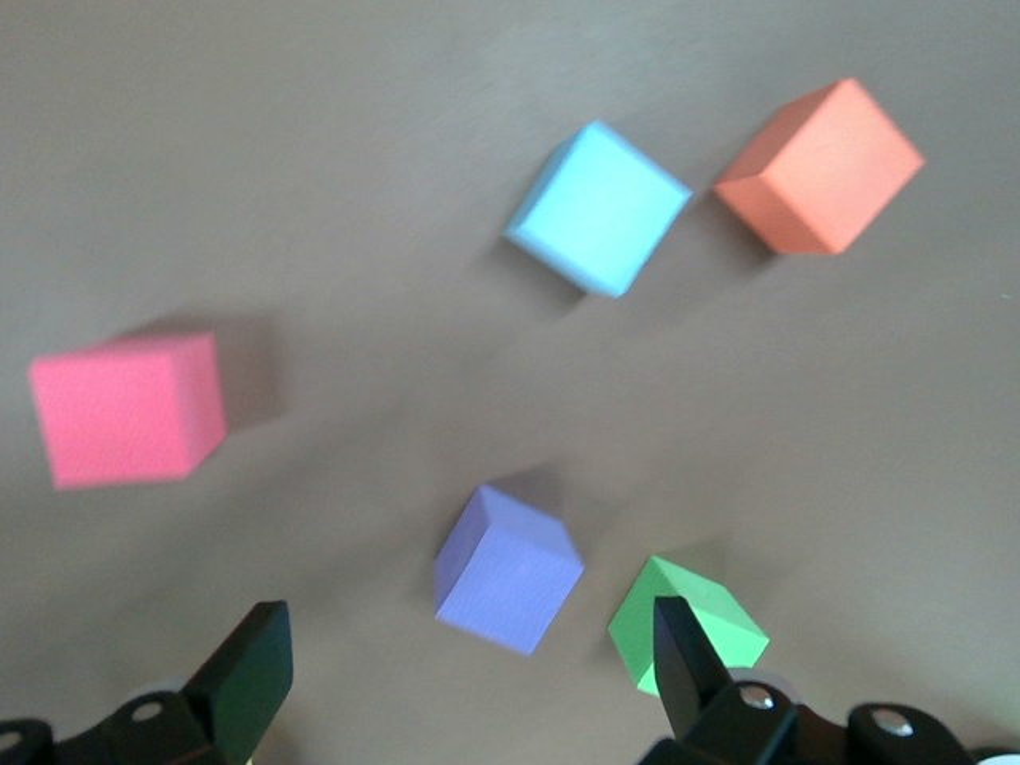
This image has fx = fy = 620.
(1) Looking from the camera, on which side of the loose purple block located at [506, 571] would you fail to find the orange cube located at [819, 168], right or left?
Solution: Left.
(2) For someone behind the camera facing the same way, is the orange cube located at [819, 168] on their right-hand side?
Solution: Yes.
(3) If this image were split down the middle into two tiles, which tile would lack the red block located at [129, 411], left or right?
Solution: Right.
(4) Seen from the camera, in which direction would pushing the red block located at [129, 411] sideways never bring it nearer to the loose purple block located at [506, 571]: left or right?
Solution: Left.
